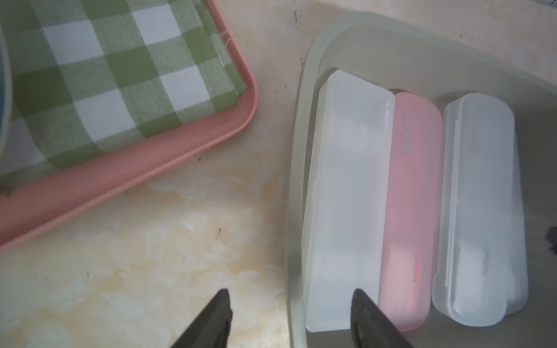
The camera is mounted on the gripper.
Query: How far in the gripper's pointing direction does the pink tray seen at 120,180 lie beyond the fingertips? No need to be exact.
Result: Something like 6 centimetres.
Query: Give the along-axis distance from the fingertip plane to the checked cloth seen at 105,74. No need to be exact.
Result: 7 centimetres along the approach axis.
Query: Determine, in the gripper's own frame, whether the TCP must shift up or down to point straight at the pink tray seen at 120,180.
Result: In the end effector's frame, the vertical direction toward the pink tray seen at 120,180 is up.
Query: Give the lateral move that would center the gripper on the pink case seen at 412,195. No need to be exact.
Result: It's 12 centimetres right.
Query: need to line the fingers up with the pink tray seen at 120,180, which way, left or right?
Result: left
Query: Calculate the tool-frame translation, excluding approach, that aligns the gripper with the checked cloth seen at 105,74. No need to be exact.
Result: Move the gripper 11 centimetres left and 9 centimetres up.
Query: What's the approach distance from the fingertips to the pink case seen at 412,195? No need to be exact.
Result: The pink case seen at 412,195: 10 centimetres.
